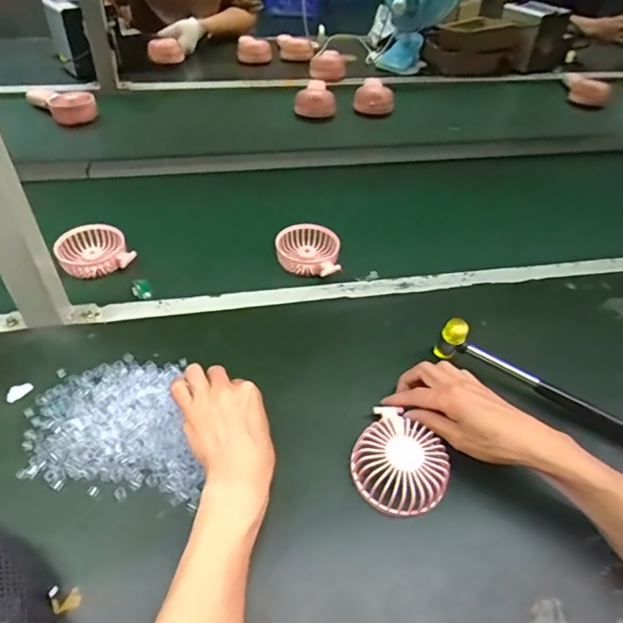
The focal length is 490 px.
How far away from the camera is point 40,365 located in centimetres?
53.1

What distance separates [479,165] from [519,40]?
63.1 centimetres

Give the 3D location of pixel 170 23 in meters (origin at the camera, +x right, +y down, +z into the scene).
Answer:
(-0.387, -0.793, 1.358)

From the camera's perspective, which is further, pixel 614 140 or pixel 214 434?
pixel 614 140

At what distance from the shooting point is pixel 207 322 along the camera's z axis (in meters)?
0.584

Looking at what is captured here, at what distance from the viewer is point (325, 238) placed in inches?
29.29

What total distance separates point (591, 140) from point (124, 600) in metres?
1.115

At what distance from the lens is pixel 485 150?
955 mm

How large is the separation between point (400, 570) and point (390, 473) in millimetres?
177

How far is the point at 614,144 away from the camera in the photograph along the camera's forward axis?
40.34 inches

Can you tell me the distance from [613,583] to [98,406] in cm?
48.9

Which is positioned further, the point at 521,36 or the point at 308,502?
the point at 521,36

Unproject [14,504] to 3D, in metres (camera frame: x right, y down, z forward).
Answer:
(-0.257, 0.166, 0.427)

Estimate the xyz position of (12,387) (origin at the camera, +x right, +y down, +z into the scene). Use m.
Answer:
(-0.309, 0.079, 0.511)

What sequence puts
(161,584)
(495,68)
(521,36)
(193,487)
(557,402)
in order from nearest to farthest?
(161,584) < (193,487) < (557,402) < (521,36) < (495,68)

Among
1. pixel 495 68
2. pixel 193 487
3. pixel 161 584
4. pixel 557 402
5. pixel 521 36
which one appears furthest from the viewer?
pixel 495 68

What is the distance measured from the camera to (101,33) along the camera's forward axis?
41.35 inches

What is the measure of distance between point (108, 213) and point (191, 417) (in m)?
0.638

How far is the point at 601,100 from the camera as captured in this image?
4.068 feet

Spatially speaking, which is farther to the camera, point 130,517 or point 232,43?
point 232,43

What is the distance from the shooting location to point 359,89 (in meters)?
1.143

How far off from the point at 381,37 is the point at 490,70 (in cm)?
37.3

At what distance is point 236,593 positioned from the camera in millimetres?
355
